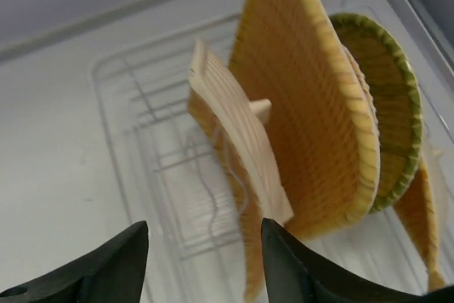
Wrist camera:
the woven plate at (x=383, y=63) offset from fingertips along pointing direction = 14.5 cm.
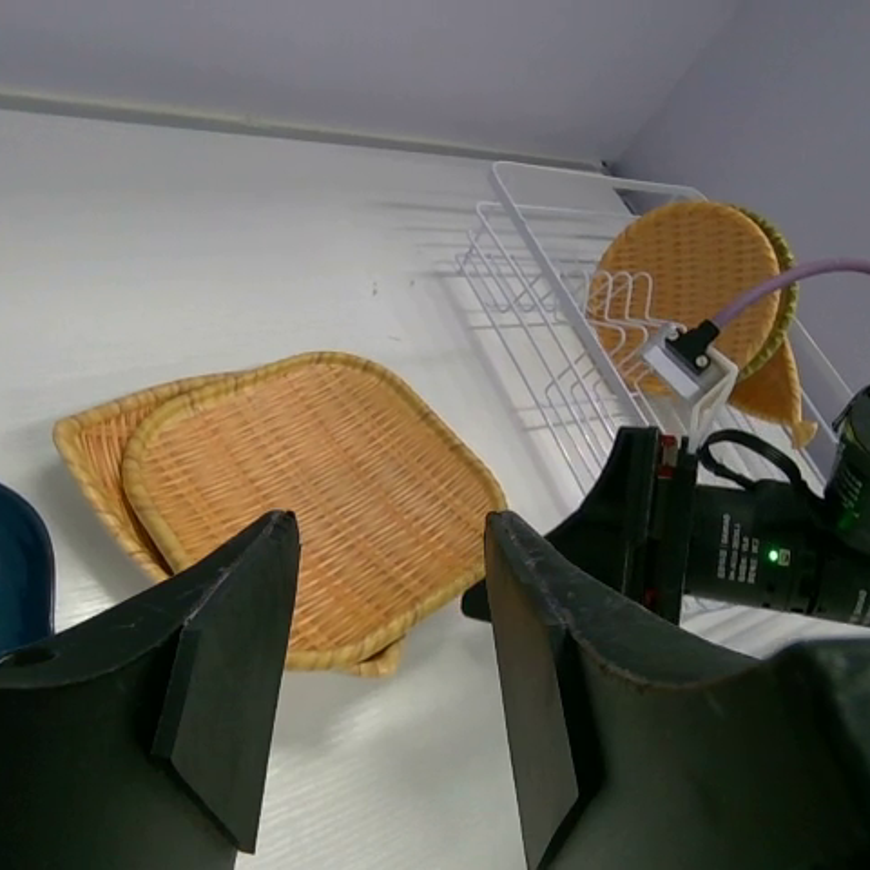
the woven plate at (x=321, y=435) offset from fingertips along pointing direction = 20.2 cm.
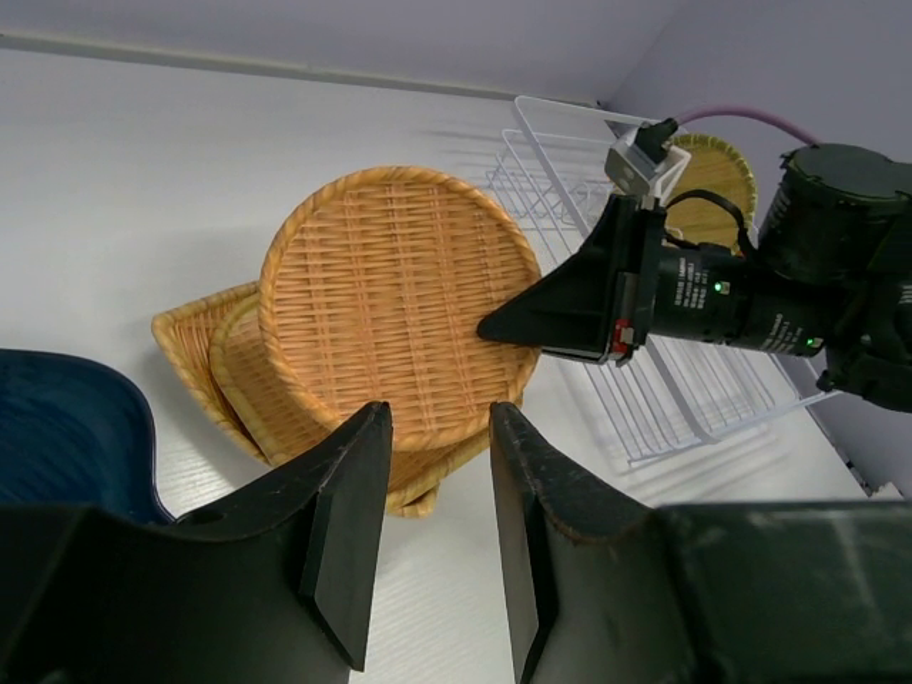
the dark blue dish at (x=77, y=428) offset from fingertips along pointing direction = 9.3 cm.
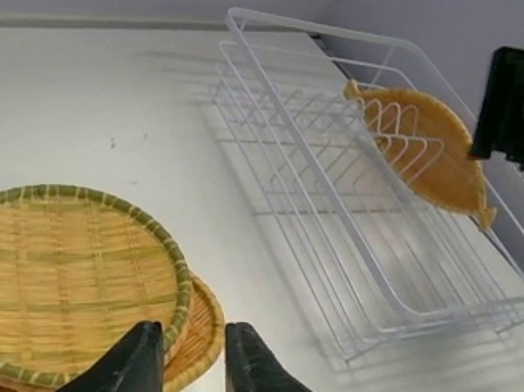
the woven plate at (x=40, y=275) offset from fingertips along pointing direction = 18.5 cm.
